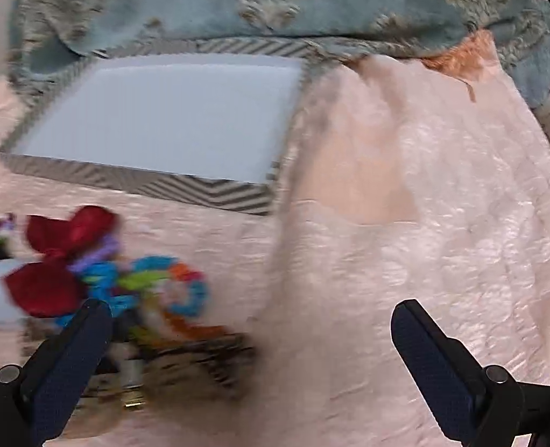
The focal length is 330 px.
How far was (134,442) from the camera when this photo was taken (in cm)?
14.7

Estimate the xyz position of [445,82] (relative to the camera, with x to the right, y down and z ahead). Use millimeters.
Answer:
(212, -168, 341)

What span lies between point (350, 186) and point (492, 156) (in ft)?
0.550

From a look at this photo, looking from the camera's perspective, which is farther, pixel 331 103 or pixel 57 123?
pixel 57 123

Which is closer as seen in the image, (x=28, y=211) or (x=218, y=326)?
(x=218, y=326)

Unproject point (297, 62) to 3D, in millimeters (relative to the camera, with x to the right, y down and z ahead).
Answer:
(30, -192, 365)

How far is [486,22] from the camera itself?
0.364 m

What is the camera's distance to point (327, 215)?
0.766 ft

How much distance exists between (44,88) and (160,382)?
1.583 ft

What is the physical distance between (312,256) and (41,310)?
0.583 ft

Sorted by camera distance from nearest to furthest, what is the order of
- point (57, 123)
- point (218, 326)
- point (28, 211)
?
1. point (218, 326)
2. point (28, 211)
3. point (57, 123)

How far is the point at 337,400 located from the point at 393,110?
0.279 meters

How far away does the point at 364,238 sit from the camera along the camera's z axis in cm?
22.7

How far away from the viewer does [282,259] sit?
0.222 meters

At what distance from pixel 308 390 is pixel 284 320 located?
0.142 ft

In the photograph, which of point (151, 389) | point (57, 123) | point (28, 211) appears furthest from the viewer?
point (57, 123)

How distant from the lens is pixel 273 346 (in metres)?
0.181

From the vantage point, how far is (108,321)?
0.316 feet

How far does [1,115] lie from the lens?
0.386 metres

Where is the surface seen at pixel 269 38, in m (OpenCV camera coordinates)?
(-0.003, -0.246, 0.396)

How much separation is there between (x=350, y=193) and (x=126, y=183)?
18.4 cm

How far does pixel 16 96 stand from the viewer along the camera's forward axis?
40.8 cm

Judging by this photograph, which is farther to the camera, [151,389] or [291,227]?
[291,227]
